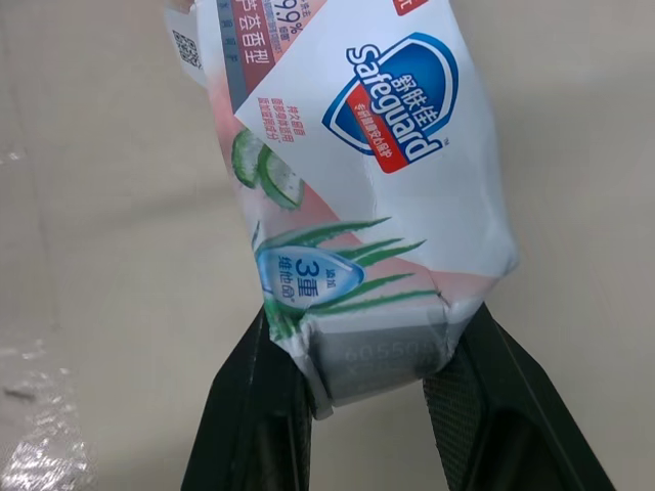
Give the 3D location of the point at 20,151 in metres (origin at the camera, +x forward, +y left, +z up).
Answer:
(0.143, 0.111, 0.034)

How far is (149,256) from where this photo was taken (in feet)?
0.437

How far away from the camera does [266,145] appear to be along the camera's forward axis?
0.077 m

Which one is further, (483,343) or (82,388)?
(82,388)

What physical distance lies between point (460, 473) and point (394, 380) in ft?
0.070

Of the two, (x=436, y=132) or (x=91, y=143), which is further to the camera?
(x=91, y=143)

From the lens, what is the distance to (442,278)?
0.064 meters

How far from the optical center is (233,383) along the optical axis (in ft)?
0.198

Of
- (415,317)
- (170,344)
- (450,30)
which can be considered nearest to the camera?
(415,317)

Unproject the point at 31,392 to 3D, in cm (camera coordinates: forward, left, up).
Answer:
(13.0, 9.8, -4.8)

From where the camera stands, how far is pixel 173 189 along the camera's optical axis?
0.136 meters

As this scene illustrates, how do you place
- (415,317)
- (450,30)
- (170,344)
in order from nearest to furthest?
1. (415,317)
2. (450,30)
3. (170,344)

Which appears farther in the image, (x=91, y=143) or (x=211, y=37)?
(x=91, y=143)

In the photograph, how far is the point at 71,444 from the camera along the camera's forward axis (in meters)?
0.127

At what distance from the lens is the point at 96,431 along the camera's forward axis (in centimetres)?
12.7

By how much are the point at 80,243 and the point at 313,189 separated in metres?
0.105

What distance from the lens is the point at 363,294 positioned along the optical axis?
62 mm

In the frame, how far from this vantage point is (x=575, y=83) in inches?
5.21

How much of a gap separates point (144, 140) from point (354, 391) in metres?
0.117

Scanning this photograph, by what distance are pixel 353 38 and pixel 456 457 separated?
85 millimetres

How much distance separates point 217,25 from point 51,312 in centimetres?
10.9

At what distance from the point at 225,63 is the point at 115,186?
7.6 centimetres

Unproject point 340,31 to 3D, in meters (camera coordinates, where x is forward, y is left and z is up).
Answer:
(0.086, -0.003, 0.047)
